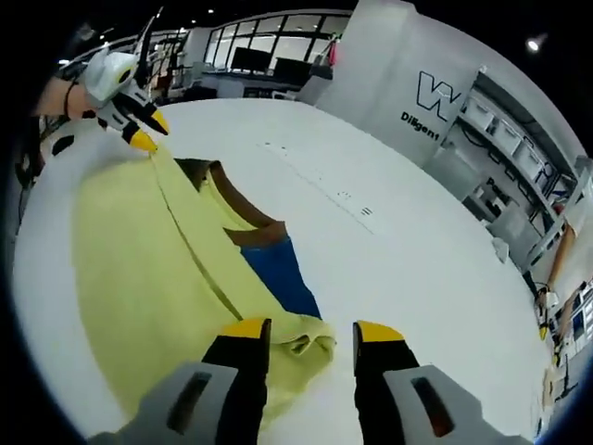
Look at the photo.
Q1. Pixel x=232, y=278 further away than pixel x=435, y=122? Yes or no?
A1. No.

Q2. Depth comparison between pixel x=382, y=377 and pixel x=256, y=232: which is farther? Reply in plain English.
A2. It's pixel x=256, y=232.

Q3. Which is at less depth: pixel x=444, y=313 or pixel x=468, y=295? Reply in plain English.
A3. Should be pixel x=444, y=313.

Q4. Depth reading at pixel x=234, y=217? Use mm. Reply in plain English.
A4. About 193 mm.

